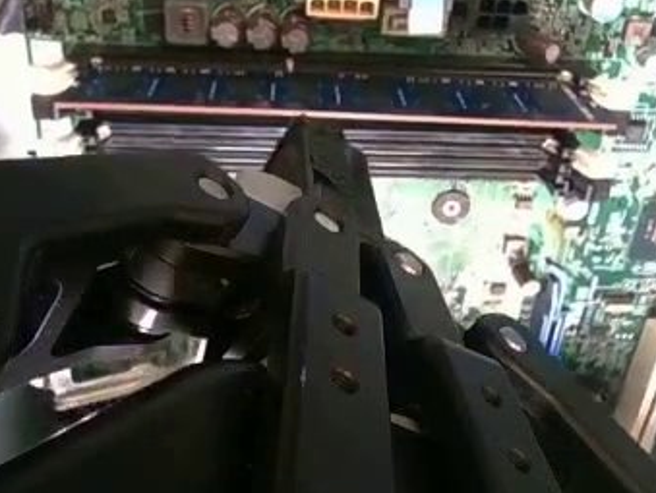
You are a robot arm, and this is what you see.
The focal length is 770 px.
> Camera distance of pixel (x=598, y=316)? Roughly is fine.
269 mm.
> So how far away from us is pixel (x=271, y=362) in this picture? Roughly is fine.
87 mm.
> Tell me how far into the scene pixel (x=589, y=439) sits, measured from the camera. Roughly is fine.
103 mm.
> Taking 200 mm as the threshold, is pixel (x=575, y=426) beyond it from the camera? Answer yes or no.
No.
> From the camera, how far is pixel (x=554, y=115)? Roughly is fine.
189 mm.
> What distance separates pixel (x=155, y=310) from the camera? Roughly is fine.
106 mm.
> Could you estimate how far pixel (x=320, y=271) is from the camera? Roughly is fine.
106 mm.
